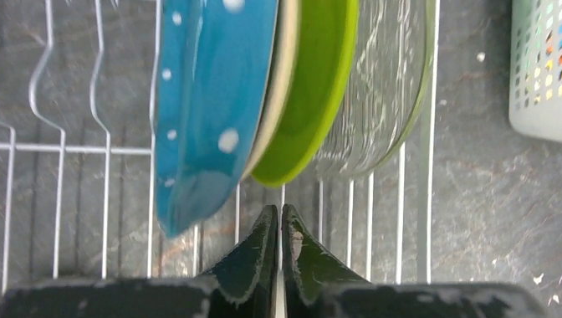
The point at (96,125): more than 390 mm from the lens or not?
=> No.
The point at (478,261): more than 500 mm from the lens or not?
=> No.
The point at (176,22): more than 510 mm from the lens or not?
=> No.
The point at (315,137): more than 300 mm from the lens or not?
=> No.
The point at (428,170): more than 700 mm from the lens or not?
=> No.
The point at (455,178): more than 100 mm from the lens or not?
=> Yes.
